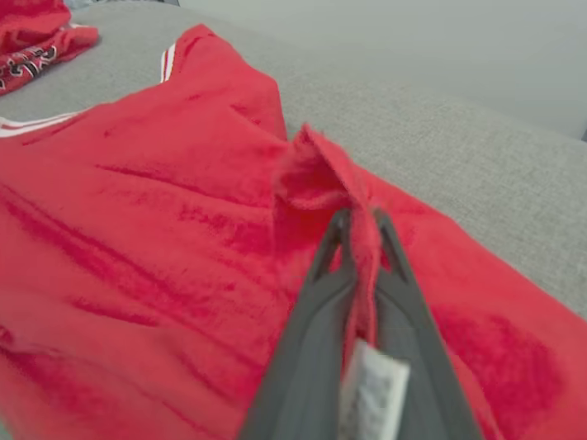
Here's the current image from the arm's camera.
Input: Has the point at 475,279 got more than 340mm of space between it and the camera?
Output: no
Input: Is the camera closer to the point at 48,227 than to the point at 532,258?
Output: no
Input: Could you tell me how far apart the point at 466,304 and the point at 532,258 really are? In millimetres, please. Leave out the unit.
Output: 63
